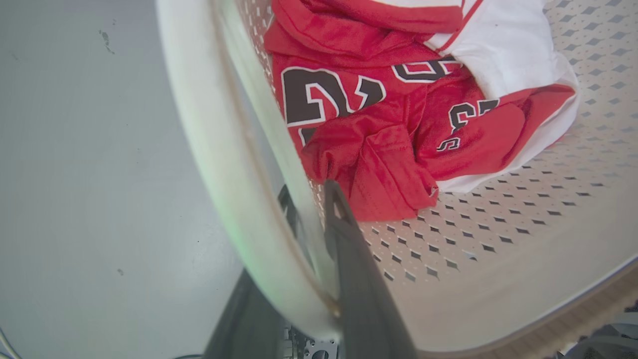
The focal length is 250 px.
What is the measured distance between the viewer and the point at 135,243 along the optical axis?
1.417 feet

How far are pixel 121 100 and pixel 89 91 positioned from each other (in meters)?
0.053

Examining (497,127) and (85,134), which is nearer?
(497,127)

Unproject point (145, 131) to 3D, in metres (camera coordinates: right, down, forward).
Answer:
(-0.303, -0.070, 0.421)

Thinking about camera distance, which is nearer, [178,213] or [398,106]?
[398,106]

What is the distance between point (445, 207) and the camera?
0.226m

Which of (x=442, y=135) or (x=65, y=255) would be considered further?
(x=65, y=255)

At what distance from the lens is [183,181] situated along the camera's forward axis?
0.420 m

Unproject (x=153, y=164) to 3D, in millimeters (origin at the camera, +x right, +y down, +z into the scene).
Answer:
(-290, -13, 425)

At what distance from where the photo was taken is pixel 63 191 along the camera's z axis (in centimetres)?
41.0

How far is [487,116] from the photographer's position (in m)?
0.221

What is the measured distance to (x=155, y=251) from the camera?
43.2 cm

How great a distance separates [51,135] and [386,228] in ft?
1.832

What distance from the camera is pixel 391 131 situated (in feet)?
0.716

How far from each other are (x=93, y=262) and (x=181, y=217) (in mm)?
185

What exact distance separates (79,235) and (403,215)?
1.816 feet

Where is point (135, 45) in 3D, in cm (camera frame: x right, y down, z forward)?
(-30.9, -21.3, 40.0)

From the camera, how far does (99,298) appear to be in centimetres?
42.0

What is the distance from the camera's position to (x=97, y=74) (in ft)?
1.295

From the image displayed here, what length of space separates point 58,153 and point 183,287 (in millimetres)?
318

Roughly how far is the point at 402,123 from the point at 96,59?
50.0cm
